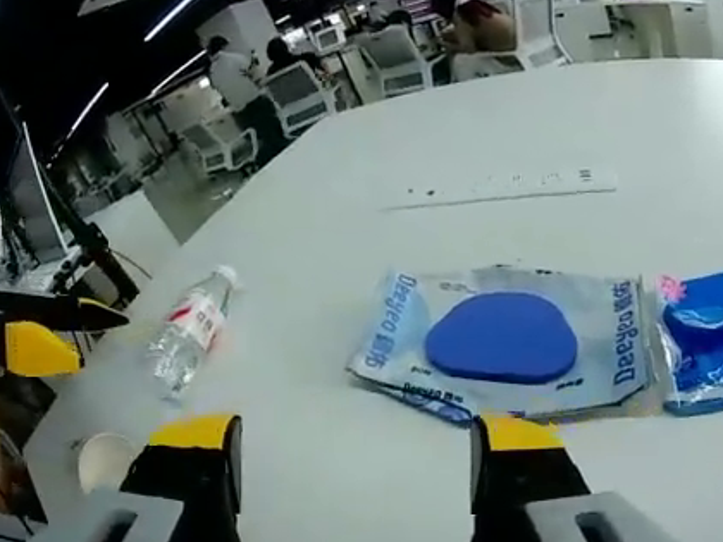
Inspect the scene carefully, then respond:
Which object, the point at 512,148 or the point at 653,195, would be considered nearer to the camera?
the point at 653,195

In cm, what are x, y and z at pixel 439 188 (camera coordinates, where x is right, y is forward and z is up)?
(10.2, 45.6, 10.6)

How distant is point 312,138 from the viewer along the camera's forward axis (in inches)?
36.41

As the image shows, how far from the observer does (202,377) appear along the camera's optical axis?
348mm

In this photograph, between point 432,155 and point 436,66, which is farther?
point 436,66

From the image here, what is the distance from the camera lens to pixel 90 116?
391.5 centimetres

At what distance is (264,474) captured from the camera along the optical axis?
0.771 ft

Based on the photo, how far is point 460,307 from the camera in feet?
0.900

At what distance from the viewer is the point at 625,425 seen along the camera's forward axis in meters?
0.161

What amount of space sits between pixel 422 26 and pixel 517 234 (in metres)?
2.945

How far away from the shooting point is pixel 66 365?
131mm

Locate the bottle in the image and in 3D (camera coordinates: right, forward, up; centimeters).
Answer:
[188, 332], at (-18.0, 34.7, -6.7)

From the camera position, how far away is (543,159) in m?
0.413

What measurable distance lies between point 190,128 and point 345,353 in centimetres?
333.6

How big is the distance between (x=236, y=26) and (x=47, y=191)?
5366 mm

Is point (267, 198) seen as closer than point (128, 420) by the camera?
No

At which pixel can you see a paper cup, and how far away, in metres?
[104, 460], 0.235 metres

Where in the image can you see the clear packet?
(501, 339)

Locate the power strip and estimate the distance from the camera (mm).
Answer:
[501, 184], 405 mm

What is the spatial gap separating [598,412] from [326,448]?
18.5cm

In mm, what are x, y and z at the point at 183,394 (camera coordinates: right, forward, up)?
(-185, 334, -132)
